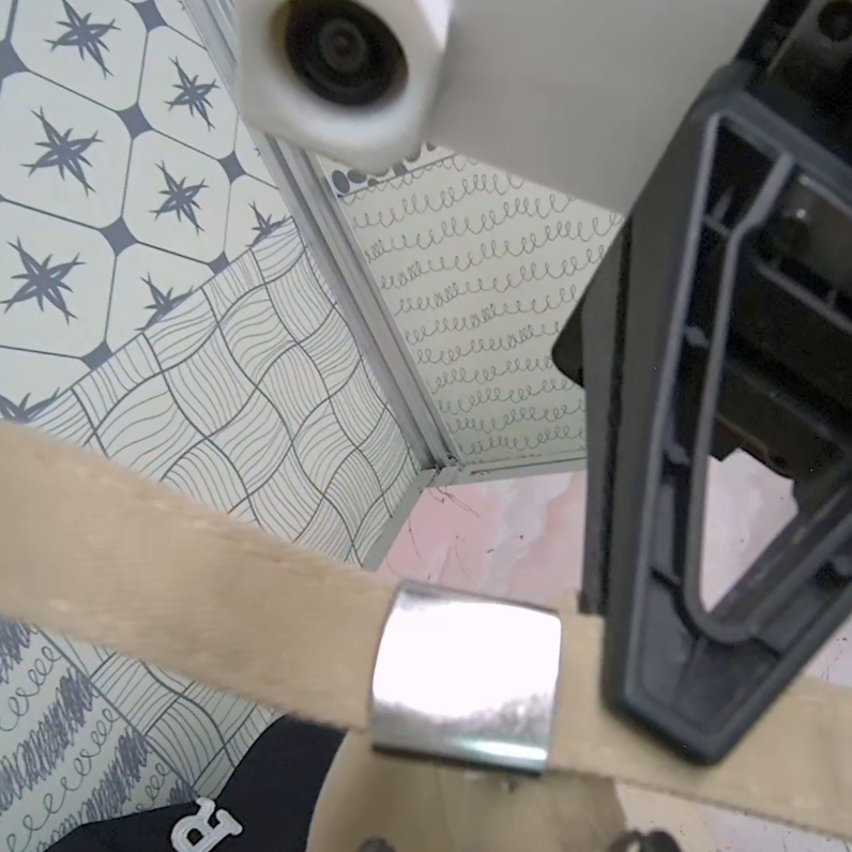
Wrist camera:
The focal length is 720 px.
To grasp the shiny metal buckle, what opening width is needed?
0.021 m
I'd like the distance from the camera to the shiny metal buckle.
0.083 m
